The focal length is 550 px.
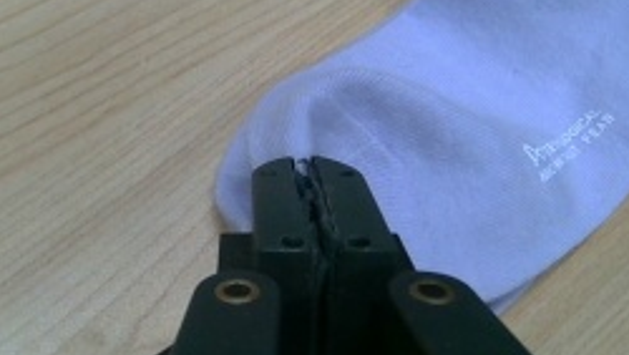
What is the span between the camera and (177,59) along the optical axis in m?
0.159

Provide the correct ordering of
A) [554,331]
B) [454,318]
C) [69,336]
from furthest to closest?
1. [554,331]
2. [69,336]
3. [454,318]

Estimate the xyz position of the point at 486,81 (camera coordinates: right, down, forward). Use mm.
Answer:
(51, -29, 173)

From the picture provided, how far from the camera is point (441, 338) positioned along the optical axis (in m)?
0.065

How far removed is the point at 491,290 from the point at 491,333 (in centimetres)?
6.8

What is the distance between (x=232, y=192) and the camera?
0.140 metres

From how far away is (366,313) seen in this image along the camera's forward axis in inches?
3.16

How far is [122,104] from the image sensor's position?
0.491 ft

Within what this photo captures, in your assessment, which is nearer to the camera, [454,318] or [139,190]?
[454,318]

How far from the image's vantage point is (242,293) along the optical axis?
0.074 meters

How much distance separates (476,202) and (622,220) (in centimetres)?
5.2

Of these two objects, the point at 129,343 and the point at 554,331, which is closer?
the point at 129,343

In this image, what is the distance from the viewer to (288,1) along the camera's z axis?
175mm

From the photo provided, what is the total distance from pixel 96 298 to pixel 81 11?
8.9 cm

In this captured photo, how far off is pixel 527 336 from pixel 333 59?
3.61 inches

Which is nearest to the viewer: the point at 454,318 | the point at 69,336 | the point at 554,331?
the point at 454,318

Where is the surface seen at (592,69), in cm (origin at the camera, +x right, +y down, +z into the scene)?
(8.4, -3.3, 17.8)

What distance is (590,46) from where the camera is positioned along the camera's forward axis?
0.592 ft

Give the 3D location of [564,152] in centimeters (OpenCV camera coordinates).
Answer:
(7.0, -0.7, 16.3)

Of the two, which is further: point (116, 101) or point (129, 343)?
point (116, 101)

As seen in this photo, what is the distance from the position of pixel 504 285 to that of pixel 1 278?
4.74 inches

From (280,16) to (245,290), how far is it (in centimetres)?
11.9

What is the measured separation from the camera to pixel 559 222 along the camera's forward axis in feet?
0.487
